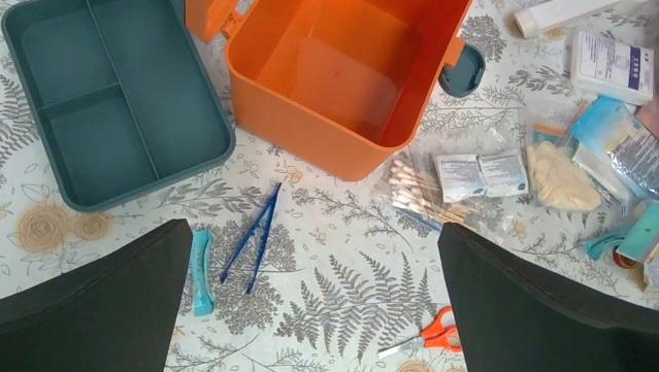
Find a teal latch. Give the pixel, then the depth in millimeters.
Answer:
(463, 70), 374 millimeters

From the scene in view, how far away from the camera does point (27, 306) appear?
77 millimetres

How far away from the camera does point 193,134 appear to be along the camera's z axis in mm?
427

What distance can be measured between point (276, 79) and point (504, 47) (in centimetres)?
27.5

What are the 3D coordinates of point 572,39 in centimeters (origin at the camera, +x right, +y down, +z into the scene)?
(29.8, -17.9, 53.8)

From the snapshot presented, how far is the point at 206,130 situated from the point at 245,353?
0.694 feet

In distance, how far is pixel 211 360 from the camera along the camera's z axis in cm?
38.7

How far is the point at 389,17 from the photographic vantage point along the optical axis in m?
0.500

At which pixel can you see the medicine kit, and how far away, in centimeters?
[348,57], 48.0 centimeters

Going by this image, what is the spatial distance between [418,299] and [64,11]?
449 mm

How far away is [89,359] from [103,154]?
368 millimetres

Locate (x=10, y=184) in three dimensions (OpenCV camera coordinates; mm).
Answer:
(-286, -1, 389)

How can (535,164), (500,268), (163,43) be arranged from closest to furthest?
(500,268)
(163,43)
(535,164)

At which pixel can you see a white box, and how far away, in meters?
(613, 67), 0.514 meters

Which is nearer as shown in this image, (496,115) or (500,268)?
(500,268)

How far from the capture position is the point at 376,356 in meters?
0.414

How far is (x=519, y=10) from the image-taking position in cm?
53.8

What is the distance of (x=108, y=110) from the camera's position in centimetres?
41.8

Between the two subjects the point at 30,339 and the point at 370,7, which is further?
the point at 370,7

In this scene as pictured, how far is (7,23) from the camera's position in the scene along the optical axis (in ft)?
1.303
